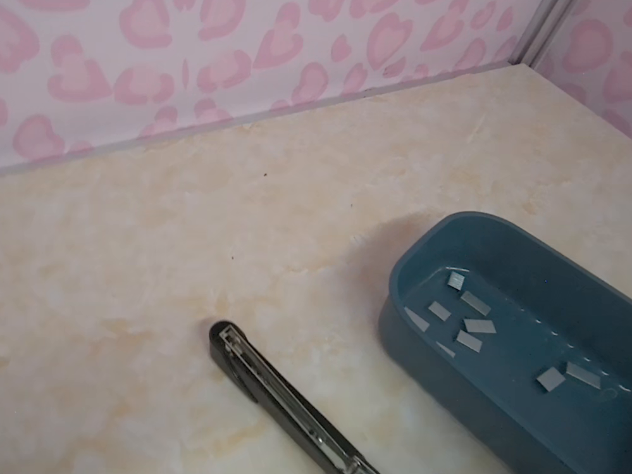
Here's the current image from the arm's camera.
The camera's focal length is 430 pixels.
For this image, determine the depth of the long black stapler at (303, 433).
A: 3.2 inches
B: 6.2 inches
C: 12.4 inches
C
how far apart the long black stapler at (303, 433) and the point at (407, 8)
A: 21.9 inches
B: 41.2 inches
A
What's the range from the camera to the point at (317, 41)?
A: 15.1 inches
B: 23.5 inches
B
Estimate how far from the lens the point at (443, 472) is.
A: 4.8 inches
B: 13.8 inches
C: 6.9 inches
D: 9.7 inches
B
Checking: how far is the point at (113, 27) from my camera right now?
A: 45.7 inches
B: 17.0 inches
C: 74.8 inches
D: 27.9 inches
B
How far into the scene is the point at (407, 8), counting from the camera?
A: 2.7 inches
B: 5.7 inches
C: 25.5 inches
D: 12.1 inches
C
What's the depth to the point at (234, 343)?
A: 2.0 inches
B: 13.5 inches
C: 3.8 inches
D: 7.1 inches
B
How far is the point at (244, 201) from where the picture was taken?
A: 18.9 inches
B: 40.5 inches
C: 86.7 inches
D: 8.9 inches
A
